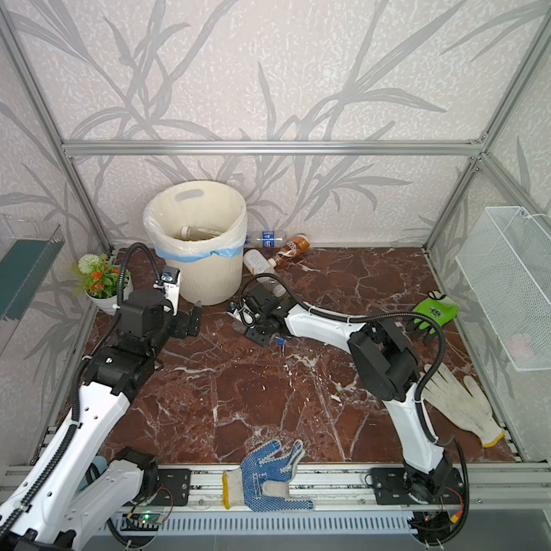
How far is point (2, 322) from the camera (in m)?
0.599
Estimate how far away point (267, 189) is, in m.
1.110
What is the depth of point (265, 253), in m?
1.225
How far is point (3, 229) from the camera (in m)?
0.777
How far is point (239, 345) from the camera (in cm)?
98.6
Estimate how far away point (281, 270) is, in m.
1.171
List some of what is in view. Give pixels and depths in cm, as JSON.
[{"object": "white bin liner bag", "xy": [183, 221], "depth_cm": 107.1}]
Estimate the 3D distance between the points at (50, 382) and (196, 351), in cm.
40.9
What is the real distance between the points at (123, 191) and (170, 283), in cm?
61.5
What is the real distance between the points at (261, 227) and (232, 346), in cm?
46.5
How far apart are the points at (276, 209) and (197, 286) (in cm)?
40.1
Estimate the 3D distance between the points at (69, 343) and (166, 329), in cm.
59.6
